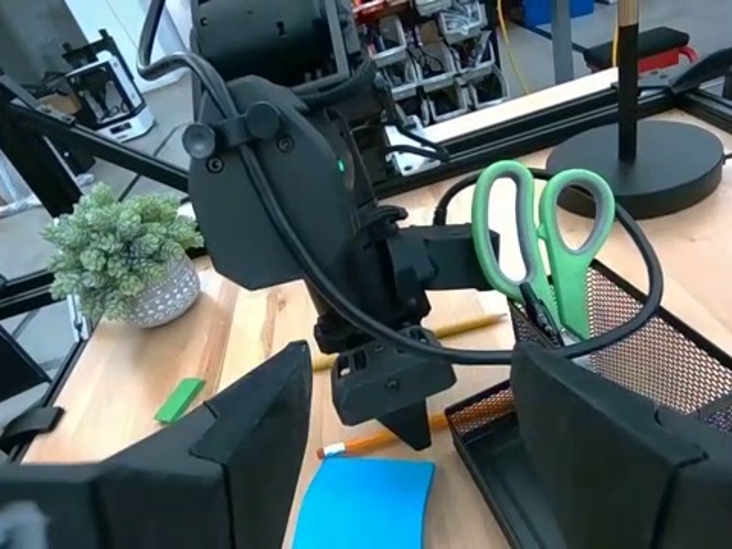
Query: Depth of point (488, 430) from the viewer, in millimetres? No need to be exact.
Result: That's 310 mm.
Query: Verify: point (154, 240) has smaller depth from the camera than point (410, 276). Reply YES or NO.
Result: NO
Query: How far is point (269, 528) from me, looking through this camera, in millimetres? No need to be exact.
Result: Roughly 74 mm.
